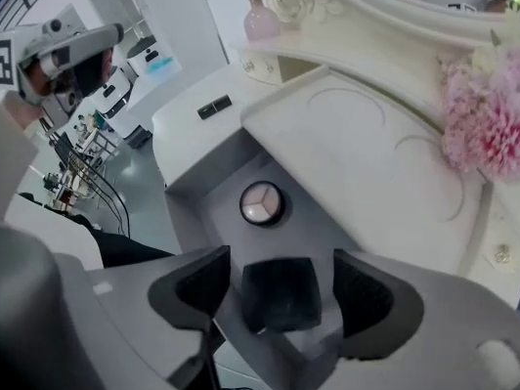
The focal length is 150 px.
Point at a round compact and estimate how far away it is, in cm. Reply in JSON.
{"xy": [262, 202], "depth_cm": 15.8}
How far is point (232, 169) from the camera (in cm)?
19.2
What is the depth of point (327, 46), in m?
0.189
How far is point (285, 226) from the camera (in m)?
0.157
